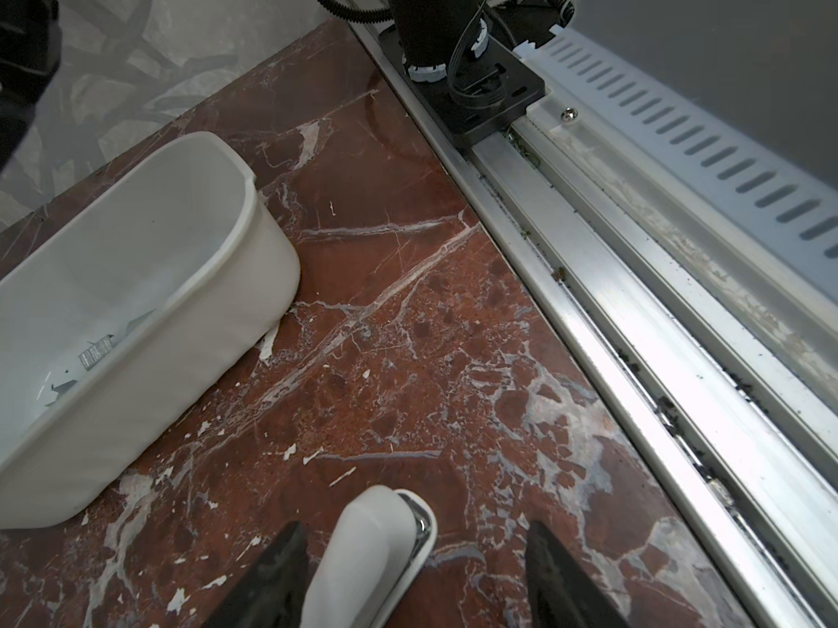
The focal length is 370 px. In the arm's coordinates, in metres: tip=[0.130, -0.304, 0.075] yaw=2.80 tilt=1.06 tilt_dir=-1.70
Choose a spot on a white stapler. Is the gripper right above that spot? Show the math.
White stapler: at (369, 567)
Where the gripper would land: (475, 554)
Offset right in the picture ≈ -0.026 m
Offset up in the picture ≈ -0.004 m
Picture right, in the arm's axes = (cos(yaw), sin(yaw)) = (cos(2.80), sin(2.80)) = (-0.942, 0.335)
Picture up, in the arm's axes = (-sin(yaw), cos(yaw)) = (-0.335, -0.942)
Move = offset right × picture right + offset up × picture up = -0.026 × (-0.942, 0.335) + (-0.004) × (-0.335, -0.942) = (0.026, -0.005) m
New position = tip + move = (0.130, -0.304) + (0.026, -0.005) = (0.156, -0.309) m
Length of the move = √(0.026² + (-0.005)²) = 0.026 m
Lined up (within 0.02 m)? 0.026 ≥ 0.02, so no
